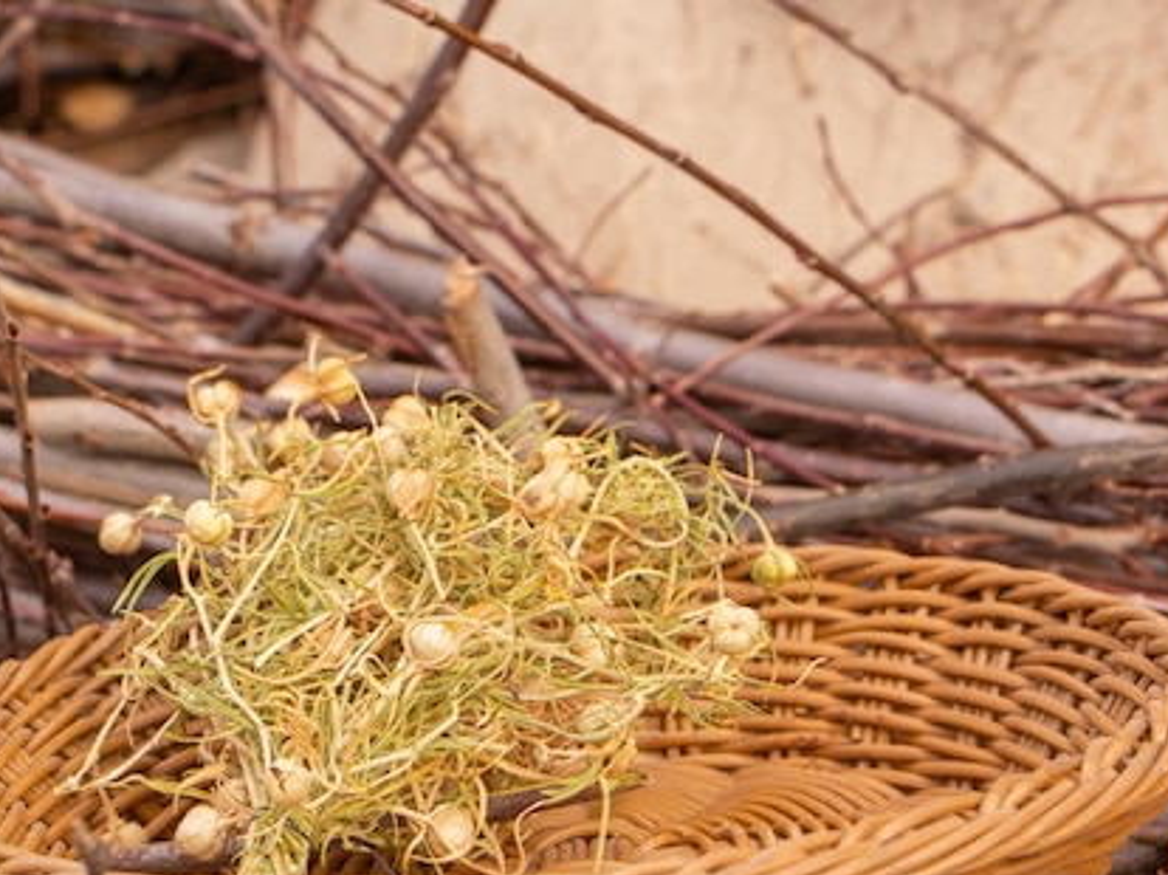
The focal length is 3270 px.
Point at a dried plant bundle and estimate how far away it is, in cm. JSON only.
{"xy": [418, 625], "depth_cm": 72.5}
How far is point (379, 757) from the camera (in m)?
0.714
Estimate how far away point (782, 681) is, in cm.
85.0
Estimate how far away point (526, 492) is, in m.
0.757
